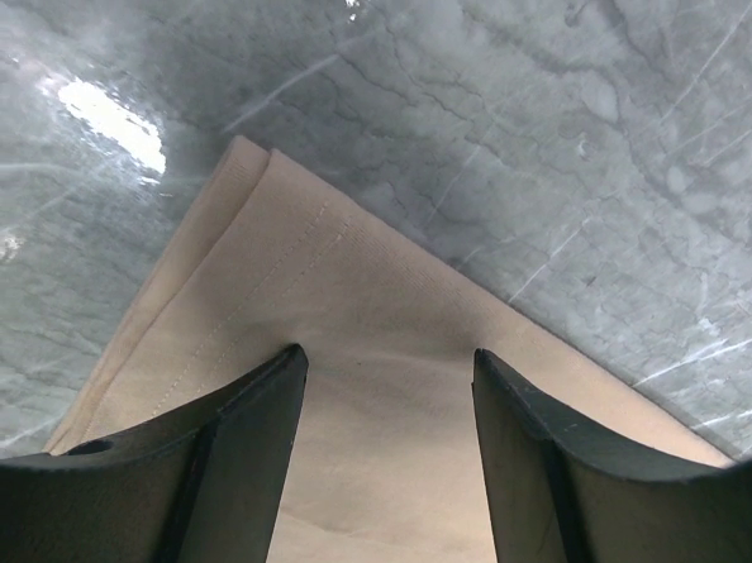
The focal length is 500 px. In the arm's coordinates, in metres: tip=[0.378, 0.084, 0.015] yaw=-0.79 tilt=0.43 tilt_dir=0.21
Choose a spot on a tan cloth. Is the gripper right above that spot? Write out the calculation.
Tan cloth: pixel (274, 262)
Spot straight below the gripper: (379, 346)
Error right in the picture ≈ -0.029 m
Error up in the picture ≈ 0.032 m
Picture right, in the arm's axes = (cos(yaw), sin(yaw)) = (cos(-0.79), sin(-0.79)) = (0.704, -0.710)
Picture up, in the arm's axes = (-sin(yaw), cos(yaw)) = (0.710, 0.704)
Move = error right × picture right + error up × picture up = -0.029 × (0.704, -0.710) + 0.032 × (0.710, 0.704) = (0.002, 0.043) m
New position = tip + move = (0.378, 0.084) + (0.002, 0.043) = (0.380, 0.127) m
Length of the move = √(0.002² + 0.043²) = 0.043 m
Lined up (within 0.02 m)? 0.043 ≥ 0.02, so no
